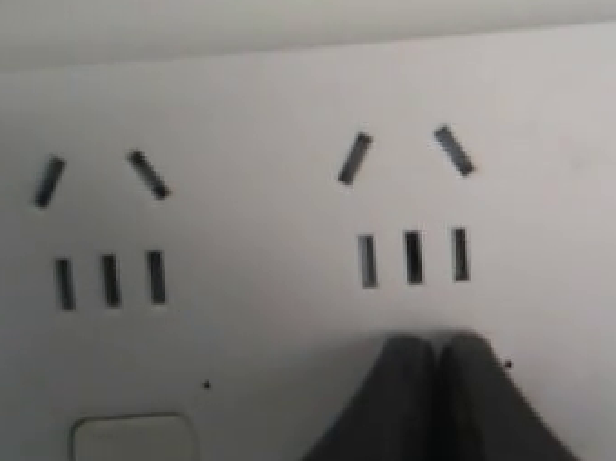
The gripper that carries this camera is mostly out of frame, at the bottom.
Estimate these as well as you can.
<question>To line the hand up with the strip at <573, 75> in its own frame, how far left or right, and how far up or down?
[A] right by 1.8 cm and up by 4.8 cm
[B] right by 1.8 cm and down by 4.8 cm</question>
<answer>[A] right by 1.8 cm and up by 4.8 cm</answer>
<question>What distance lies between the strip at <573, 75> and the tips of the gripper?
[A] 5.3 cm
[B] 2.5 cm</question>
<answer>[A] 5.3 cm</answer>
